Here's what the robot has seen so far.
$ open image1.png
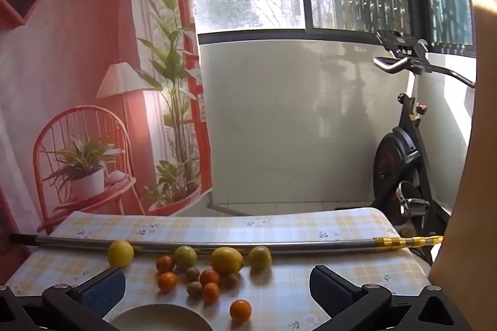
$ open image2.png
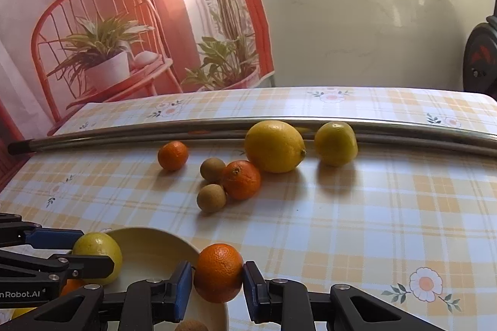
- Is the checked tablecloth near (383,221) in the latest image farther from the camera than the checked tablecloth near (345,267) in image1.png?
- No
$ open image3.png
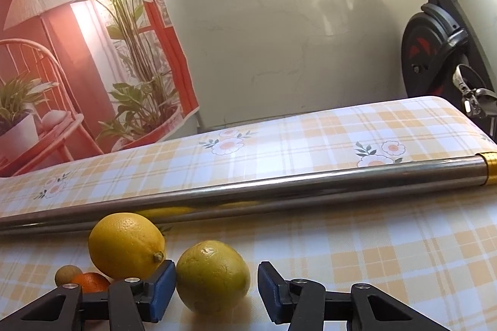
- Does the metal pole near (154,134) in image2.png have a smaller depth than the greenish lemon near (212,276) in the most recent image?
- No
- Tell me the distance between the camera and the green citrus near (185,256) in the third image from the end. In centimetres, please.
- About 55.6cm
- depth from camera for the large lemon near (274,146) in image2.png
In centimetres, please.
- About 26.5cm
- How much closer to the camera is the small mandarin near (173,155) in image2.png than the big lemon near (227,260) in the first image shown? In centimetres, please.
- 19.3cm
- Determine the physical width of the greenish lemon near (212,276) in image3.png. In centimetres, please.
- About 3.8cm
